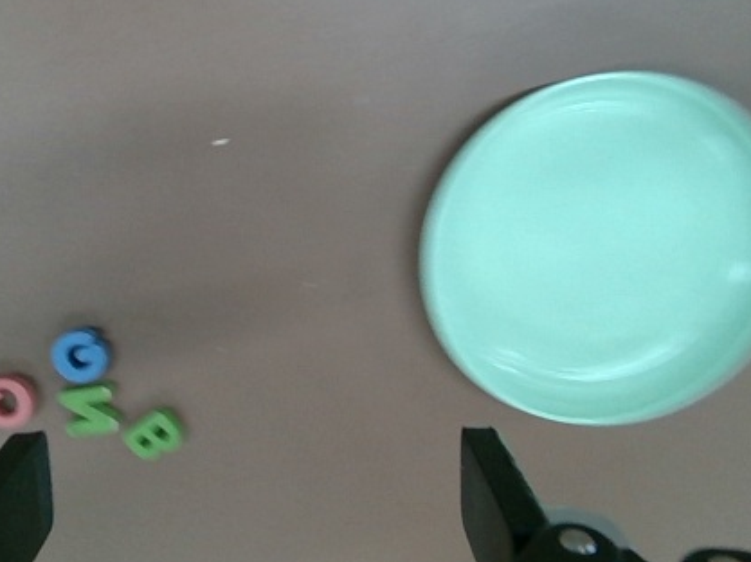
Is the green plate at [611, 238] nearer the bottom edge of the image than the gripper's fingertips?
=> no
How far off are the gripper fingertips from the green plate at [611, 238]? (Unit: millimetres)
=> 298 mm
